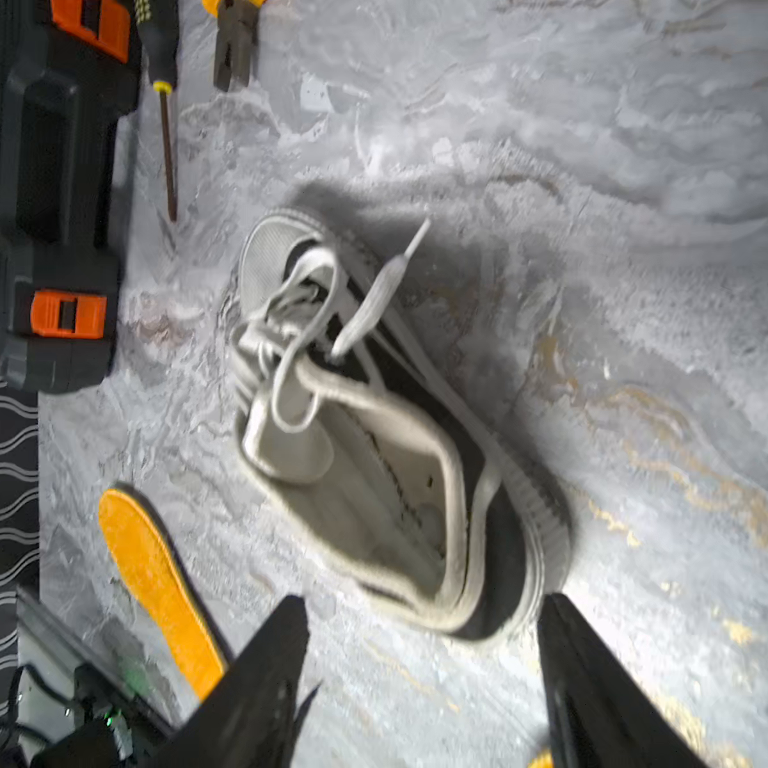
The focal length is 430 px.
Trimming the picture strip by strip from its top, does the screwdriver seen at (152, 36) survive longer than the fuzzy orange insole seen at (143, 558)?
no
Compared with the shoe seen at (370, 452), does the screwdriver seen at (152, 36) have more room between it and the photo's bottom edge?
yes
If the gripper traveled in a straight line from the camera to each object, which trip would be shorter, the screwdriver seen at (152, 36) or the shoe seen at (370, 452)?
the shoe
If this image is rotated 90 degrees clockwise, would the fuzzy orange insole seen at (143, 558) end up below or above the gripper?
above
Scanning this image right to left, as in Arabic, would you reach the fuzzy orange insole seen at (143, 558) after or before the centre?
after
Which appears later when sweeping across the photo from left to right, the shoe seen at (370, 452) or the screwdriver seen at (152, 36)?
the shoe
